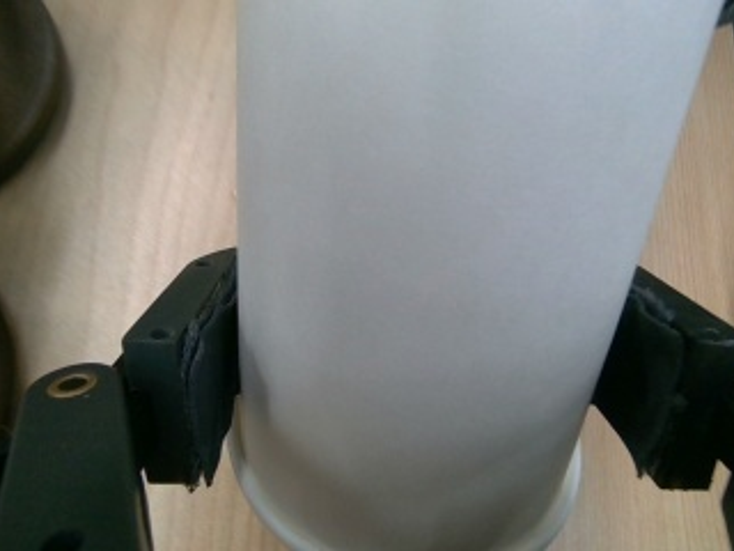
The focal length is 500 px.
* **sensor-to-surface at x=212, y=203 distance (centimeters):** 17
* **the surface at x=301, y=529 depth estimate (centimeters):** 7
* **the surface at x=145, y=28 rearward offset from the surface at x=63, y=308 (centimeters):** 3
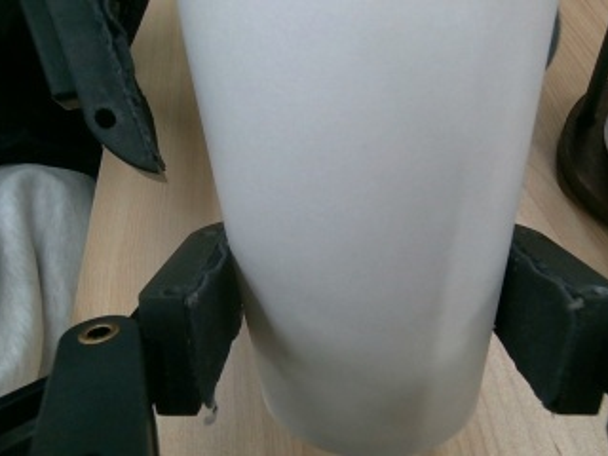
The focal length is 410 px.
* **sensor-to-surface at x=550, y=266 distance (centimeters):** 7
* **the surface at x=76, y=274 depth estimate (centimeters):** 24
